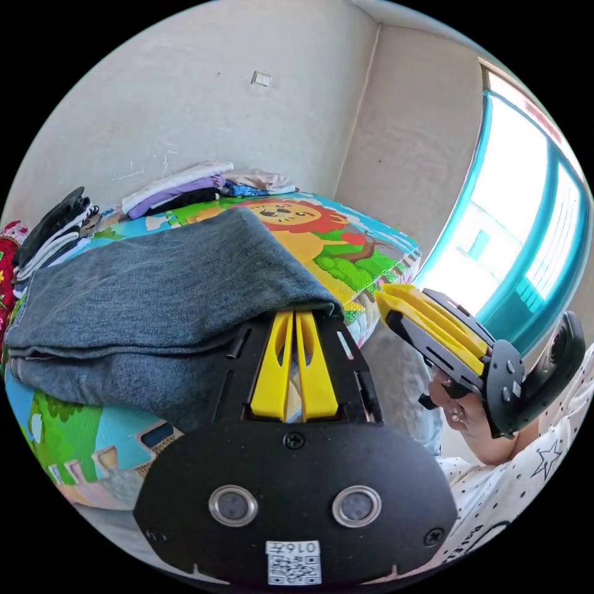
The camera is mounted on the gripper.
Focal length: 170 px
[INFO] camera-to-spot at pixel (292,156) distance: 1.08 m
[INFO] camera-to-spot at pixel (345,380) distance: 0.07 m
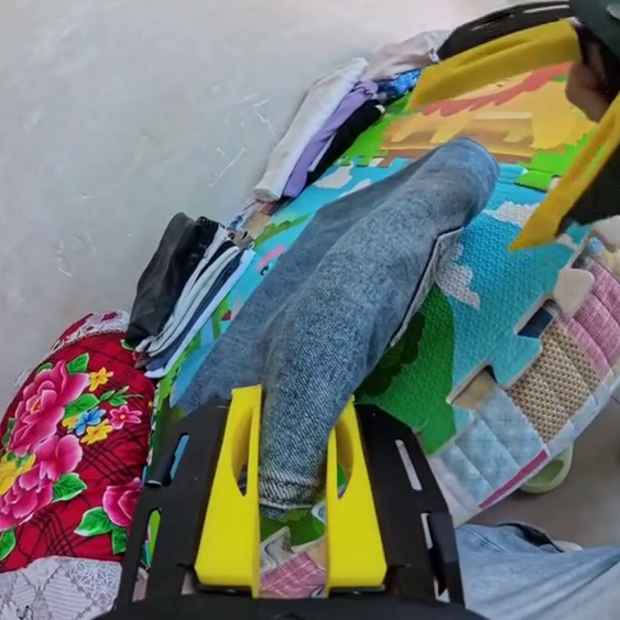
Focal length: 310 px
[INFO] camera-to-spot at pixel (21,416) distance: 0.66 m
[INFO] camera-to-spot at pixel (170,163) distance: 1.00 m
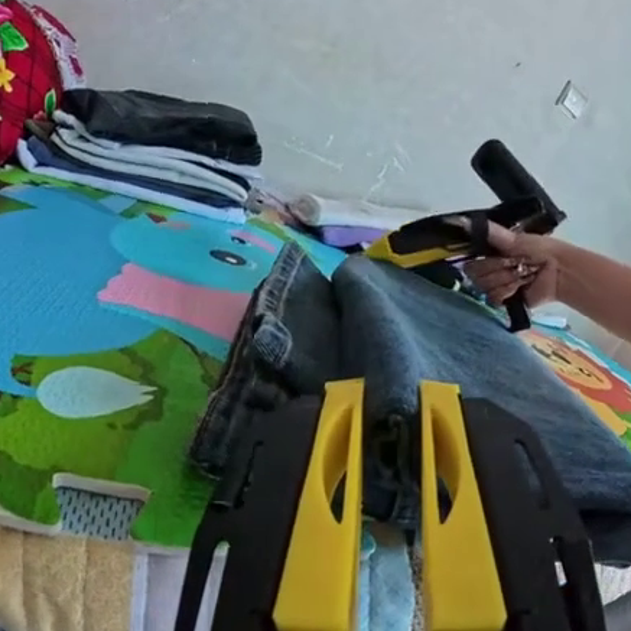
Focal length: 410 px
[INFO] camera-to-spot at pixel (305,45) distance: 1.01 m
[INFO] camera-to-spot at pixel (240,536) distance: 0.07 m
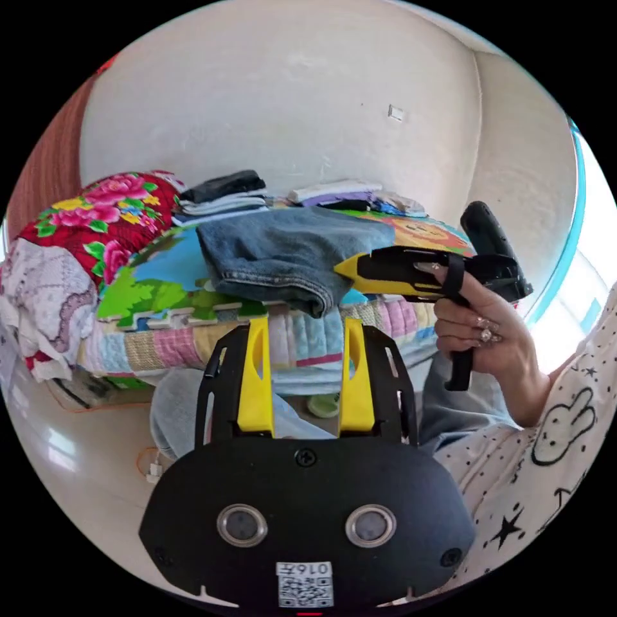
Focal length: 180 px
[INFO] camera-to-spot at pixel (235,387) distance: 0.07 m
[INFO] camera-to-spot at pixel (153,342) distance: 0.25 m
